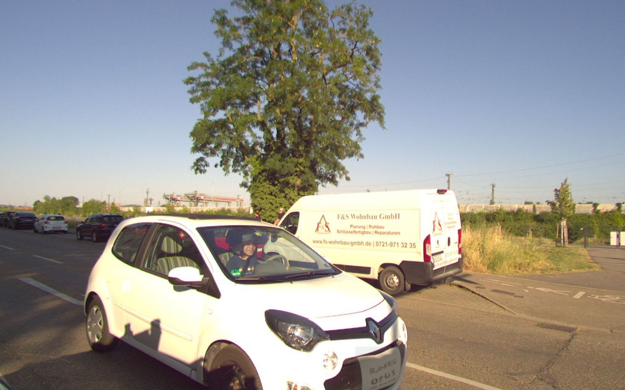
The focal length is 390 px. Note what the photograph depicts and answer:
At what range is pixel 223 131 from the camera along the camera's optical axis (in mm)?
23938

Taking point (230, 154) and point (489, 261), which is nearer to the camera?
point (489, 261)

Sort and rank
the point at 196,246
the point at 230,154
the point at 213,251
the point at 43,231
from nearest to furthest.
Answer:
the point at 196,246
the point at 213,251
the point at 230,154
the point at 43,231

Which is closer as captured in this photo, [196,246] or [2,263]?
[196,246]

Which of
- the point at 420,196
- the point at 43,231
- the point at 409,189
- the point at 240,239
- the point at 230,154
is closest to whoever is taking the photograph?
the point at 240,239

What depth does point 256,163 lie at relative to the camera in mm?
21927

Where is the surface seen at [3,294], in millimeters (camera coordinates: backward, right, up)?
(-7036, -5472, -1718)

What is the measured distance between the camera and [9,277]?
8941 millimetres

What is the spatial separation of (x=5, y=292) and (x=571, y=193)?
37.3 m

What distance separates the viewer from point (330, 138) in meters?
21.5

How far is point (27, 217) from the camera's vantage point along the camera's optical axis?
3645 centimetres

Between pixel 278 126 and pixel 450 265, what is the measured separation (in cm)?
1485

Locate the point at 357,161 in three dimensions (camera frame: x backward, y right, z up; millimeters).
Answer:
(-22047, 2521, 1859)

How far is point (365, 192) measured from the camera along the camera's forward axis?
9876mm

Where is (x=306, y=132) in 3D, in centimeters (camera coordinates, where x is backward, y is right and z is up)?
(-2094, -32, 325)

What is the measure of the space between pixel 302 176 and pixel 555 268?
1276 centimetres

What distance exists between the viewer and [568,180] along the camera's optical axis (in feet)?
107

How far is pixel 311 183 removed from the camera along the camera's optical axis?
2112cm

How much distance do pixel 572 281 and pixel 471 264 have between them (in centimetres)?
272

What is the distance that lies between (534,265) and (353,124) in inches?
576

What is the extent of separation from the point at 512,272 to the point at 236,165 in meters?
17.9

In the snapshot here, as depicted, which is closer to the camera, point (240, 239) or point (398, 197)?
point (240, 239)

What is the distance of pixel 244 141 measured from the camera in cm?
2238
